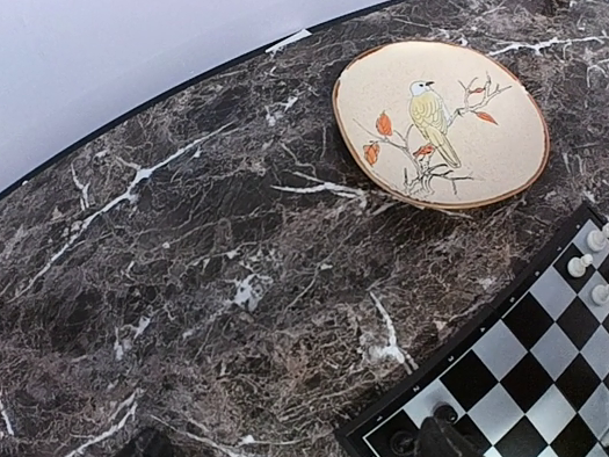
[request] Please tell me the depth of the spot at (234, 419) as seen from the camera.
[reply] 26.1 centimeters.
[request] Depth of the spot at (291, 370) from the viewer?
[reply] 27.4 centimeters.
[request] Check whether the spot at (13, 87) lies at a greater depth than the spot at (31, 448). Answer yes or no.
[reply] Yes.
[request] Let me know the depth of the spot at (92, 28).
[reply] 32.0 centimeters.
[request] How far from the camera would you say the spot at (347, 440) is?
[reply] 23.4 centimeters.
